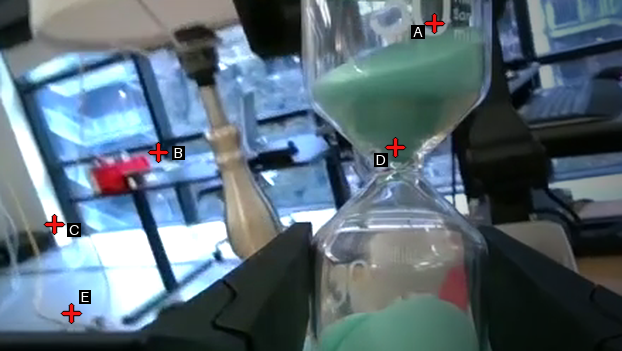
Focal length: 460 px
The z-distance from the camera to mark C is 15.7ft.
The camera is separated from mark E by 10.1ft.
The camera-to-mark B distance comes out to 14.2ft.
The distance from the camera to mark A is 0.3ft.
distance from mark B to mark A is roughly 14.7ft
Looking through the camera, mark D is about 0.3ft away.
